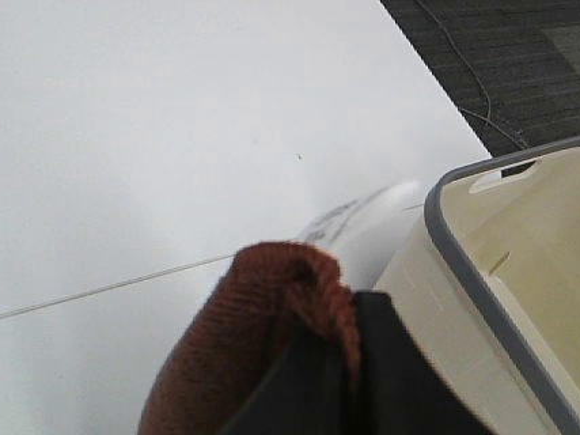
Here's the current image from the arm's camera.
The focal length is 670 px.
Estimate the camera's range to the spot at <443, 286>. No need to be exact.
48 cm

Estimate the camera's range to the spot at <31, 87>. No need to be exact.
68 cm

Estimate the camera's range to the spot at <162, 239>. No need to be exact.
63 cm

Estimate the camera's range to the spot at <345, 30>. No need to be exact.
91 cm

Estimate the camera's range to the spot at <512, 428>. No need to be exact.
45 cm

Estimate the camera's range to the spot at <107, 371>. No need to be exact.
55 cm

